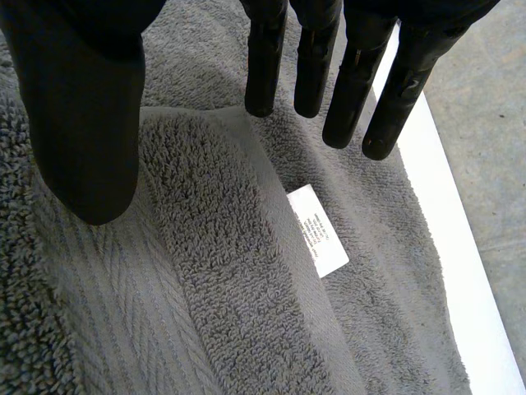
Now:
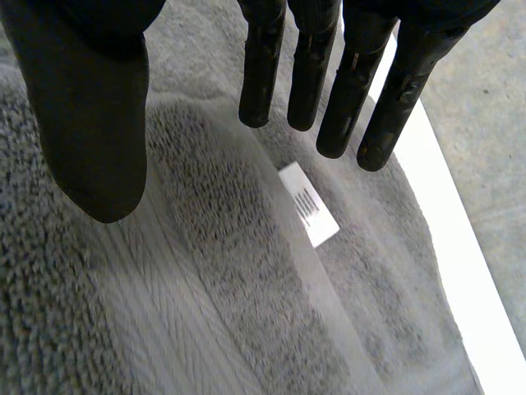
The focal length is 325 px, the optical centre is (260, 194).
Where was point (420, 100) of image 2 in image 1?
[432, 119]
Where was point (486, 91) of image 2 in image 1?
[502, 116]
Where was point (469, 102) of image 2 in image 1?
[484, 126]
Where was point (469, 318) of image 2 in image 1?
[474, 353]
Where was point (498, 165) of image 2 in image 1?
[511, 193]
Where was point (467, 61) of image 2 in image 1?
[484, 84]
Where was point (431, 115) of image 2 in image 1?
[443, 136]
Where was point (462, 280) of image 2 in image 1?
[467, 311]
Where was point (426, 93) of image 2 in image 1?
[439, 113]
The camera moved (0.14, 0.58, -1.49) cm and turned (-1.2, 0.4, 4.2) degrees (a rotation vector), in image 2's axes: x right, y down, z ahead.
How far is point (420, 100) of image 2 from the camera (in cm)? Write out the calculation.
Match in image 1: (432, 119)
Lens distortion: small
With the camera's turn undone = (432, 119) rotated by (1.2, -0.4, -4.2) degrees = (424, 100)
Disparity in x = 424 - 420 = 4 px, too small to triangulate
Depth: about 64.1 cm
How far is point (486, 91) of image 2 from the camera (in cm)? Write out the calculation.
Match in image 1: (502, 116)
Lens distortion: small
With the camera's turn undone = (502, 116) rotated by (1.2, -0.4, -4.2) degrees = (493, 92)
Disparity in x = 493 - 486 = 7 px, too small to triangulate
Depth: about 55.8 cm
